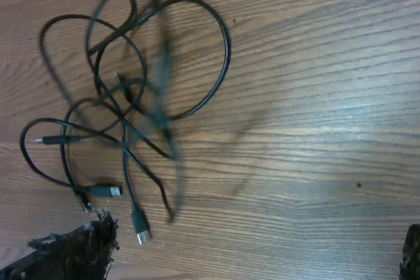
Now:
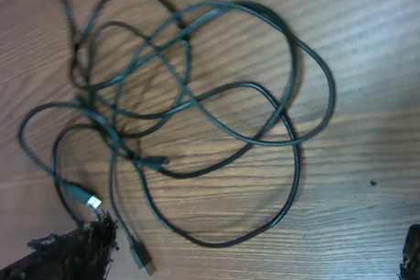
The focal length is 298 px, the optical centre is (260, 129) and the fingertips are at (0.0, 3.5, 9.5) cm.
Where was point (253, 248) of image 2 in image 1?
[247, 230]
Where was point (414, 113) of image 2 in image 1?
[398, 132]
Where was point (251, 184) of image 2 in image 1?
[256, 173]
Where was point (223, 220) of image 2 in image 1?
[225, 203]
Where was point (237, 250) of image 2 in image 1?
[232, 231]
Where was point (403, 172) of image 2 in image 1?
[384, 178]
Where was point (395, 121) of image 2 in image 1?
[383, 137]
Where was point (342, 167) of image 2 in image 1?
[336, 169]
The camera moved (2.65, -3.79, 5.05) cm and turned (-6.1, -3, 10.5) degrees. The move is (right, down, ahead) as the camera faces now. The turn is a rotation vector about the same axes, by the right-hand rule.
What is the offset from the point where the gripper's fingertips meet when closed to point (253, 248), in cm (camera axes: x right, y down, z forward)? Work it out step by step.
Match in image 1: (247, 230)
Lens distortion: small
Without the rotation = (247, 230) rotated by (6.1, 3, -10.5) degrees = (278, 195)
Shift in y = 195 - 248 = -53 px
Pixels from centre = 195 - 129 = 66 px
Depth = (focal length * move down - pixels from centre * move ahead) / shift = (298 * (-3.79) - 66 * 5.05) / (-53) = (-1129.42 - 333.3) / (-53) = -1462.72 / (-53) = 27.6 cm
Right of the camera = (x - centre x) * depth / focal length = (253 - 260) * 27.6 / 298 = -0.6 cm
Down from the camera = (y - centre y) * depth / focal length = (248 - 129) * 27.6 / 298 = 11.0 cm
Offset = (right, down, depth) - fingertips = (-0.6, 11.0, 27.6) - (0.0, 3.5, 9.5) = (-0.6, 7.5, 18.1) cm
Between the fingers? no
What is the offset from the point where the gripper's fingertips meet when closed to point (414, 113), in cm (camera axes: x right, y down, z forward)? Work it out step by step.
Match in image 1: (398, 132)
Lens distortion: small
Without the rotation = (398, 132) rotated by (6.1, 3, -10.5) degrees = (414, 72)
Shift in y = 72 - 113 = -41 px
Pixels from centre = 72 - 129 = -57 px
Depth = (focal length * move down - pixels from centre * move ahead) / shift = (298 * (-3.79) - (-57) * 5.05) / (-41) = (-1129.42 - (-287.85)) / (-41) = -841.57 / (-41) = 20.5 cm
Right of the camera = (x - centre x) * depth / focal length = (414 - 260) * 20.5 / 298 = 10.6 cm
Down from the camera = (y - centre y) * depth / focal length = (113 - 129) * 20.5 / 298 = -1.1 cm
Offset = (right, down, depth) - fingertips = (10.6, -1.1, 20.5) - (0.0, 3.5, 9.5) = (10.6, -4.6, 11.0) cm
Between the fingers? no
